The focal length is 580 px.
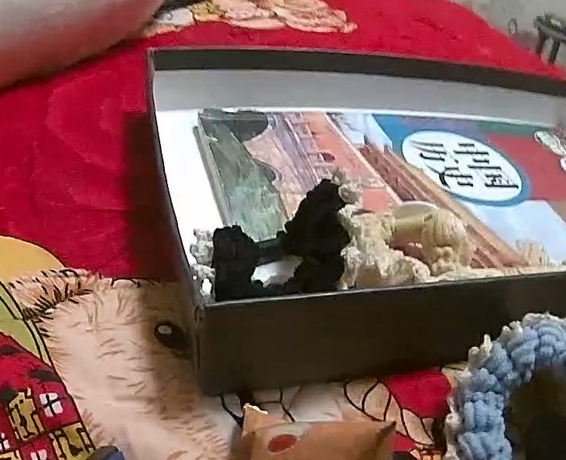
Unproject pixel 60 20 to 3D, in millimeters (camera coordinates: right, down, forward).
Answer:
(-147, -147, 355)

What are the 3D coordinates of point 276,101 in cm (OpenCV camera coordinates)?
(-0.3, -8.1, 35.4)

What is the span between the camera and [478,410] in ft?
0.535

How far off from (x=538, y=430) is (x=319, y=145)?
21.4 centimetres

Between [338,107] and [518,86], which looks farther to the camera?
[518,86]

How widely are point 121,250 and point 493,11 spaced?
1565mm

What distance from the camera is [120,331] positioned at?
19.6cm

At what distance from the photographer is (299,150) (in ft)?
1.012

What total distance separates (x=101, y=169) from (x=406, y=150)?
16.9 cm

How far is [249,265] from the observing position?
18.4cm

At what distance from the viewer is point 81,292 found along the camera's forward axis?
0.211 m

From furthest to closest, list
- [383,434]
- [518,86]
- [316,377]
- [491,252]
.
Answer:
[518,86] > [491,252] > [316,377] > [383,434]

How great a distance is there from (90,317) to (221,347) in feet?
0.200

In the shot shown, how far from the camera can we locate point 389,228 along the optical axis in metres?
0.237

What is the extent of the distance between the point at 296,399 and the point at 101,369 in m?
0.066

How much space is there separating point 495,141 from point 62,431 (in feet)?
1.030

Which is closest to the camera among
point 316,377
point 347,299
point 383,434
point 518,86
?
point 383,434

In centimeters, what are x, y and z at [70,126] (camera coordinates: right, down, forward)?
(-12.1, -6.3, 31.7)

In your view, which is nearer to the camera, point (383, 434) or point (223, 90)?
point (383, 434)

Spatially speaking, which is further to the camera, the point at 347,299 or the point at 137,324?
the point at 137,324

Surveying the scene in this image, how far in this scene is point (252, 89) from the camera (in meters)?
0.349

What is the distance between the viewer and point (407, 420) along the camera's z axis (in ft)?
0.592

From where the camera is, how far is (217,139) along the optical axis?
1.006 ft
